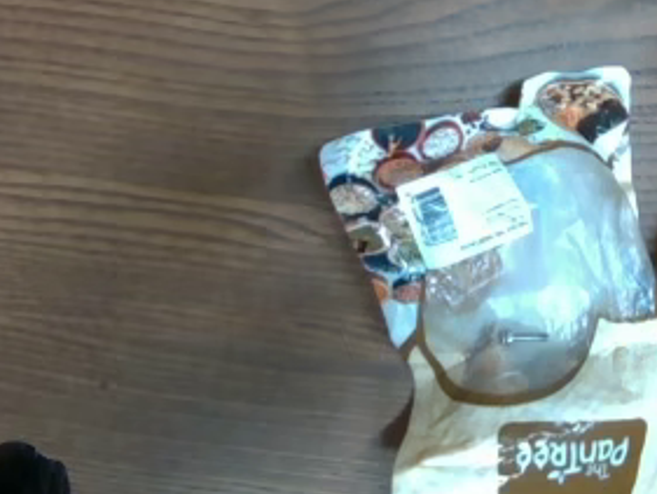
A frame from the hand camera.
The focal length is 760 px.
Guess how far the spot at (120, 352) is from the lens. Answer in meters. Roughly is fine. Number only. 0.38
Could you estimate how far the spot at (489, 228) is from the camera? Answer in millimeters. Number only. 314
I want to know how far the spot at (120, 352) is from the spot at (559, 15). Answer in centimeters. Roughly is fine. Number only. 27
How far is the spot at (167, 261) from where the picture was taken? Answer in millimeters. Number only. 374
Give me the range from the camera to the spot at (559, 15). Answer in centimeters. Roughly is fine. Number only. 35
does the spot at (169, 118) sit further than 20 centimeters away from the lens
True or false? true
